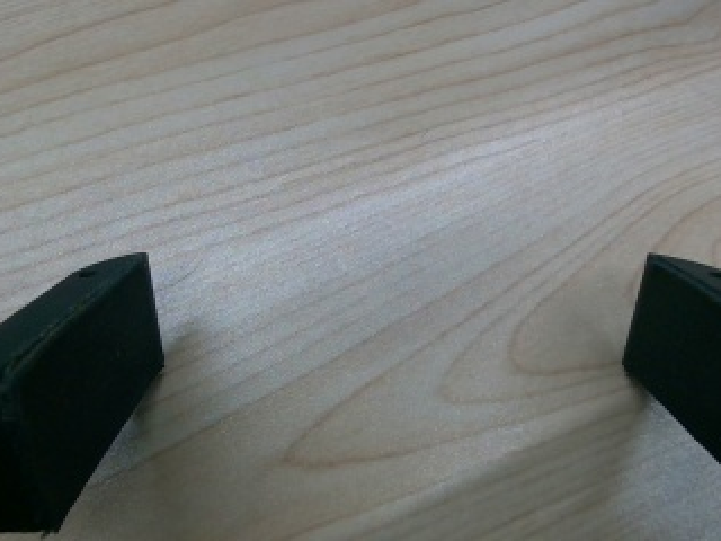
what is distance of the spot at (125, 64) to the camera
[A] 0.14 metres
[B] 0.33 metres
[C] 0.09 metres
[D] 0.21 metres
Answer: [A]
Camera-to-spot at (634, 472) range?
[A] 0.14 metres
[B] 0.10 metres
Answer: [B]
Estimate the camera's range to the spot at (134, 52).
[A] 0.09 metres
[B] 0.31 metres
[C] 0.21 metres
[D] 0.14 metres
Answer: [D]
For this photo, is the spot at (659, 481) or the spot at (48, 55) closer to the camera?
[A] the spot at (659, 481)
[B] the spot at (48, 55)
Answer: [A]
